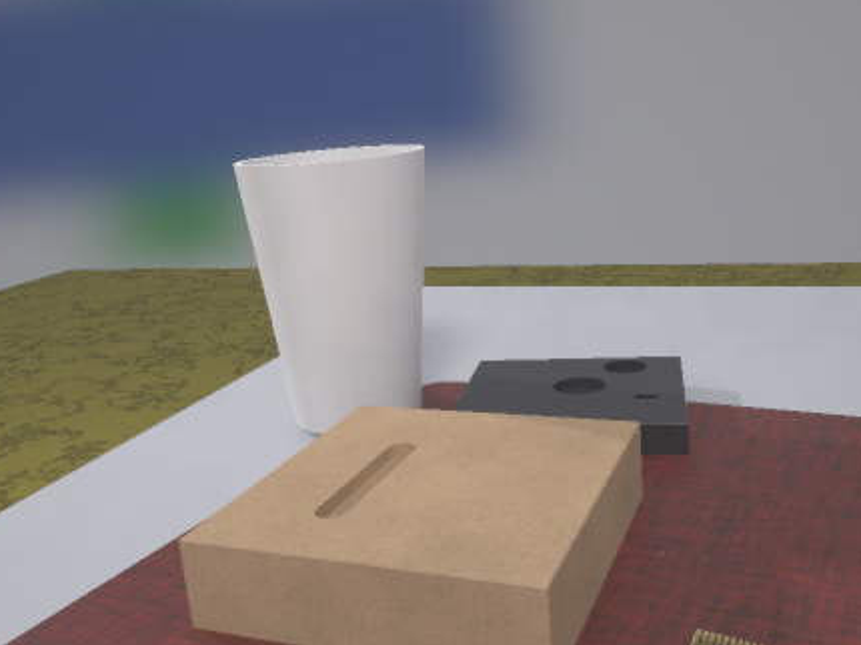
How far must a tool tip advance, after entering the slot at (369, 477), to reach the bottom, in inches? 0.2
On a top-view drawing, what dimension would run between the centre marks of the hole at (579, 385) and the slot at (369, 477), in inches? 5.3
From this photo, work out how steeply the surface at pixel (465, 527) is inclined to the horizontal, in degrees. 0
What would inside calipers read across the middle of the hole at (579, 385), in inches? 0.9
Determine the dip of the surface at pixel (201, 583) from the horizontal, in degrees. 90
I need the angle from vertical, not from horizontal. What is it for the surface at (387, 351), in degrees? 6
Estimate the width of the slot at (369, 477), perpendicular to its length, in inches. 0.4
